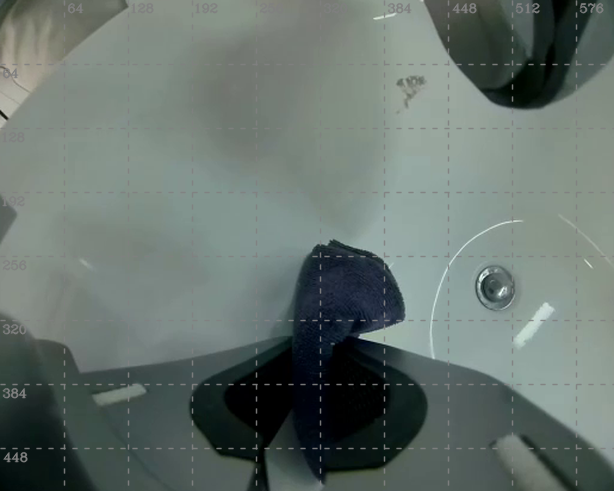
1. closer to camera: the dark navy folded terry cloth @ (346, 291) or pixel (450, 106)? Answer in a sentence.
Between pixel (450, 106) and the dark navy folded terry cloth @ (346, 291), the nearer to the camera turns out to be the dark navy folded terry cloth @ (346, 291).
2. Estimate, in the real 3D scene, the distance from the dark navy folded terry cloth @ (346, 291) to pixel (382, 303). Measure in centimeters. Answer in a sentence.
The 3D distance between the dark navy folded terry cloth @ (346, 291) and pixel (382, 303) comes to 2.5 centimeters.
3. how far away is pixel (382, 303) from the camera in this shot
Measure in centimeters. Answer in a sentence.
Pixel (382, 303) lies at roughly 9.8 centimeters from the camera.
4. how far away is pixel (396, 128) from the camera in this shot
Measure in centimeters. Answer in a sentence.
From the lens, pixel (396, 128) is about 14.5 centimeters away.
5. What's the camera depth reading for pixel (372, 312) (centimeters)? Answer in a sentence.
Looking through the camera, pixel (372, 312) is about 9.6 centimeters away.
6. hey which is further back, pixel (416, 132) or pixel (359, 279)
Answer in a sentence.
Ranking pixel (416, 132) and pixel (359, 279) by depth, the farther comes out as pixel (416, 132).
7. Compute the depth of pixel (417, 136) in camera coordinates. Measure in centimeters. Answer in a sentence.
Seen from the camera, pixel (417, 136) lies at a depth of 14.9 centimeters.
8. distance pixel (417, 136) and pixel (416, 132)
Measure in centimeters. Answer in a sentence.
The direct distance between pixel (417, 136) and pixel (416, 132) works out to 0.4 centimeters.
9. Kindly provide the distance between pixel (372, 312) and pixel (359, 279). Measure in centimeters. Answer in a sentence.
The segment joining pixel (372, 312) and pixel (359, 279) has a length of 2.2 centimeters.
